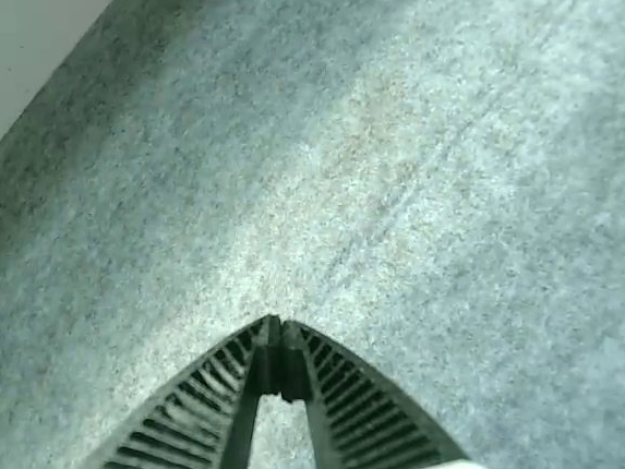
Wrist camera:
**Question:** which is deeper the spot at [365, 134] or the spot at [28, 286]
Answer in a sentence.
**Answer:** Between the spot at [28, 286] and the spot at [365, 134], the one that lies farther from the camera is the spot at [28, 286].

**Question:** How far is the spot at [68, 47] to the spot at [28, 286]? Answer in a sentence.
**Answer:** The spot at [68, 47] and the spot at [28, 286] are 19.0 cm apart.

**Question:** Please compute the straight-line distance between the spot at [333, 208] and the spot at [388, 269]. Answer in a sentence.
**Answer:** The actual distance between the spot at [333, 208] and the spot at [388, 269] is close to 3.9 cm.

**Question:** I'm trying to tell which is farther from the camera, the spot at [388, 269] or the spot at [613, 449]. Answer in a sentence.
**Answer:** When the spot at [388, 269] and the spot at [613, 449] are compared by camera distance, the farther is the spot at [388, 269].

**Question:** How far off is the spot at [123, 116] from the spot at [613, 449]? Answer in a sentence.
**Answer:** The distance separating the spot at [613, 449] and the spot at [123, 116] is roughly 29.8 cm.

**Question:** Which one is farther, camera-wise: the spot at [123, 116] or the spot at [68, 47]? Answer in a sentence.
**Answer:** Comparing the spot at [123, 116] with the spot at [68, 47], the object at greater depth is the spot at [68, 47].

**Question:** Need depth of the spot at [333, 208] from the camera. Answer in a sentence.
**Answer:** Judging by eye, the spot at [333, 208] is 20.9 cm from the camera.

